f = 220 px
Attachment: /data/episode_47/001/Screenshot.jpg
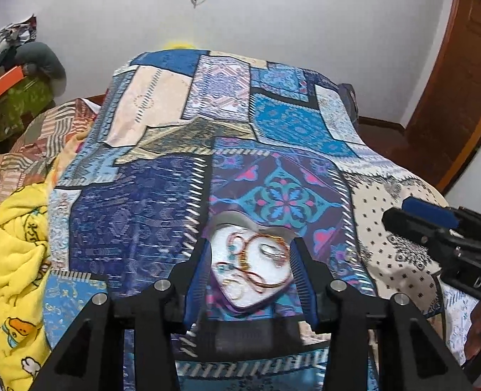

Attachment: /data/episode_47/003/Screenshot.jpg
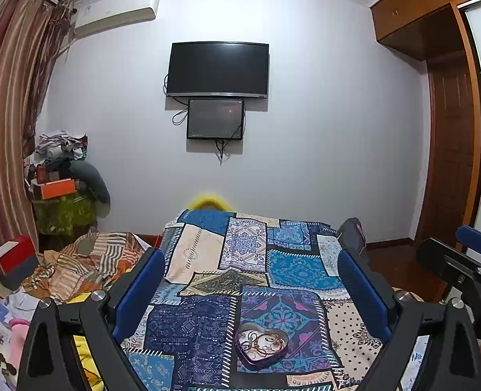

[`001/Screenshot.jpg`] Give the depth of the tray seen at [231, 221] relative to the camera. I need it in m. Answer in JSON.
{"result_m": 0.227}
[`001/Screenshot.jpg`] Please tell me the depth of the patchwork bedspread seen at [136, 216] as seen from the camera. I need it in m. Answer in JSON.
{"result_m": 0.232}
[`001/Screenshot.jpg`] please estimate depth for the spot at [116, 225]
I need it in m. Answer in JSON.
{"result_m": 0.228}
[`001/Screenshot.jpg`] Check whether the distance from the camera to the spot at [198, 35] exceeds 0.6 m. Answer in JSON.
{"result": true}
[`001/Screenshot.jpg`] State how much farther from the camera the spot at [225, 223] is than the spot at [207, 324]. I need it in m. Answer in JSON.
{"result_m": 0.054}
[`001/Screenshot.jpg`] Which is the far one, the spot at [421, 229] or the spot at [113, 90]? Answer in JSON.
{"result": "spot at [113, 90]"}
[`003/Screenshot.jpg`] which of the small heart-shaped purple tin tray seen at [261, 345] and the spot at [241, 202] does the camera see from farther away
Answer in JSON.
{"result": "spot at [241, 202]"}
